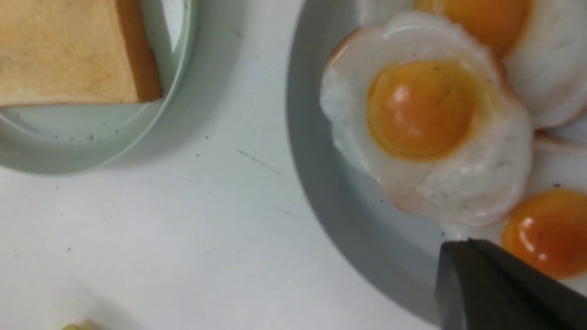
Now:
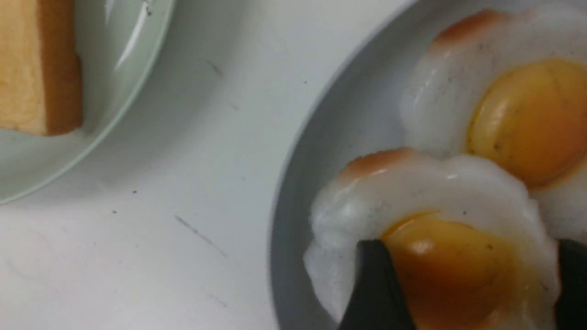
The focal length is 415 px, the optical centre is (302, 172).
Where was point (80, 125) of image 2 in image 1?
[161, 96]
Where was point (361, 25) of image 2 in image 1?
out of view
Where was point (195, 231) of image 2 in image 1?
[252, 158]
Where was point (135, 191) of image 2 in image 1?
[207, 137]
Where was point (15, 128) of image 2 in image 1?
[122, 102]
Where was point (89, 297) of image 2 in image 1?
[194, 221]
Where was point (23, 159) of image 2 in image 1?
[134, 128]
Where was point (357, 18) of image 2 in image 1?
out of view
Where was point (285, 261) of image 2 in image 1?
[314, 164]
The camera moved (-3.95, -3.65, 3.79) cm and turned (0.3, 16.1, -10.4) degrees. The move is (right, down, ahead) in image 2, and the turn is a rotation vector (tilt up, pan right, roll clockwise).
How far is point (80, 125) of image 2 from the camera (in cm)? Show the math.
Match in image 1: (161, 96)
Lens distortion: small
Corrected for the turn = (161, 96) rotated by (-0.3, -16.1, 10.4) degrees = (34, 48)
Parallax in y = 48 - 125 = -77 px
Pixels from centre = 48 - 172 = -124 px
Depth = (focal length · move down - pixels from centre · move ahead) / parallax = (415 · (-3.65) - (-124) · 3.79) / (-77) = (-1514.75 - (-469.96)) / (-77) = -1044.79 / (-77) = 13.6 cm
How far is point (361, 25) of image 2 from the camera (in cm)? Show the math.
Match in image 1: out of view, so can't triangulate
Estimated depth ≈ 13.0 cm
